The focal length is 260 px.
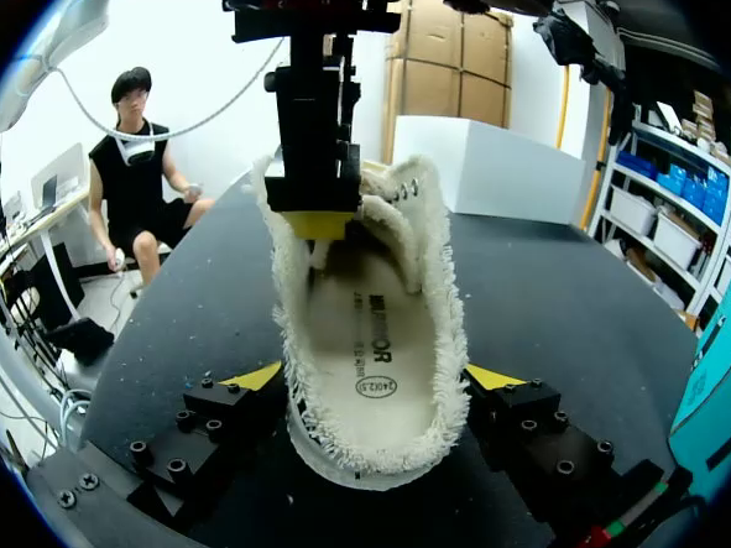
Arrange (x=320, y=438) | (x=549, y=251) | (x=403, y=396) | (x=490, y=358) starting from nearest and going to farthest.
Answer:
(x=320, y=438) → (x=403, y=396) → (x=490, y=358) → (x=549, y=251)

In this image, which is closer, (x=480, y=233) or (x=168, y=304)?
(x=168, y=304)

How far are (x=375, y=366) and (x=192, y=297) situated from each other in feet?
0.518

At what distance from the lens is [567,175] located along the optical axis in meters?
0.350

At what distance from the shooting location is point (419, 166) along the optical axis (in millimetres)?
122

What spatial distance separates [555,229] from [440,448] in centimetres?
45.7

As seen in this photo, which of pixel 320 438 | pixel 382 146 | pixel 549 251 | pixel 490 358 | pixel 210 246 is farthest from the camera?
pixel 382 146

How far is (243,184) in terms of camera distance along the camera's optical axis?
1.559ft

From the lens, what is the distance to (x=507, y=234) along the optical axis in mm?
320

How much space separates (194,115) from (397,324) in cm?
175.7

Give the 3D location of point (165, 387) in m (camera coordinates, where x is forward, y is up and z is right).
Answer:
(0.108, -0.065, -0.116)

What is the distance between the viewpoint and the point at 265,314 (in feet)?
0.552

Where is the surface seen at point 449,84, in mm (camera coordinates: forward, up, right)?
(1158, 1086, 469)

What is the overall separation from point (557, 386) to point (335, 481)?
0.460 feet

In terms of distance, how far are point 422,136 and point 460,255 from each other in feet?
1.026

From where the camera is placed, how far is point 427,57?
1.059m

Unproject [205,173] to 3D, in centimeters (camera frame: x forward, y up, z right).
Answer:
(134.7, 63.0, -101.0)

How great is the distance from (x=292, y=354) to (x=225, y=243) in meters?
0.213

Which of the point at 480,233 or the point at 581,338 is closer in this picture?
the point at 581,338

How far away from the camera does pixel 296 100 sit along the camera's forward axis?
0.204ft

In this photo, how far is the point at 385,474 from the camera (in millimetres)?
69

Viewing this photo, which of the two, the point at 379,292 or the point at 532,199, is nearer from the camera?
the point at 379,292

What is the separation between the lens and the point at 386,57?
1.116 meters
